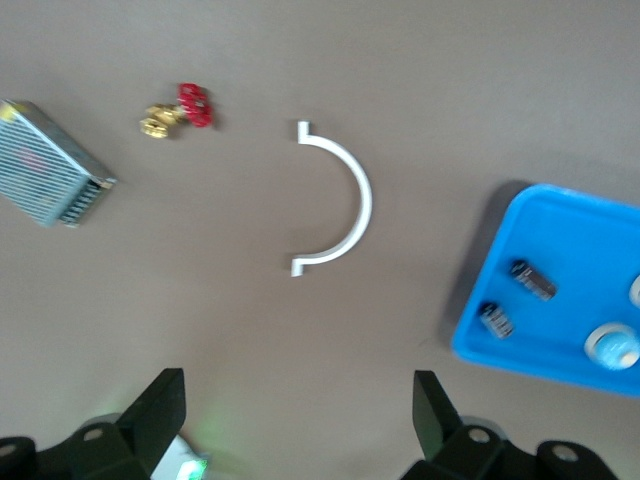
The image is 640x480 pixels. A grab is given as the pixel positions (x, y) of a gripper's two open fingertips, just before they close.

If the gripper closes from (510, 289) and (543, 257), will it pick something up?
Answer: Yes

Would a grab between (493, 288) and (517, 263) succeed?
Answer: No

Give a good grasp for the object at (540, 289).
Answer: [[516, 287], [541, 262]]

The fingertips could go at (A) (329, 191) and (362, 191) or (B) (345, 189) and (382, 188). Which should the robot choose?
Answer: B

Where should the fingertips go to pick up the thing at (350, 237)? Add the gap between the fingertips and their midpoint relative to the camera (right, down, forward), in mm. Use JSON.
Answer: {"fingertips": [[352, 202], [377, 204]], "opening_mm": 33, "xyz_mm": [54, -52, 500]}

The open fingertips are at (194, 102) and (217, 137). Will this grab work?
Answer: No

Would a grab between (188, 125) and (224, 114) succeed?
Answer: Yes

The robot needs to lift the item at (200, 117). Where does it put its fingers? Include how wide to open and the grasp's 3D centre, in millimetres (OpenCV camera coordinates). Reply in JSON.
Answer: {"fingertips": [[179, 70], [215, 139]], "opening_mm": 84, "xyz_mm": [-147, -162, 453]}

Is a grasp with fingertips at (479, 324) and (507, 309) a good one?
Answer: Yes

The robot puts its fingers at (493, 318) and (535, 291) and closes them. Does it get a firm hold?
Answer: No

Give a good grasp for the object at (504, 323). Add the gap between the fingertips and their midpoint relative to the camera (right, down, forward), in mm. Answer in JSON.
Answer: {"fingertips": [[478, 324], [508, 307]], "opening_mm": 49, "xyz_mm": [245, 103, 555]}

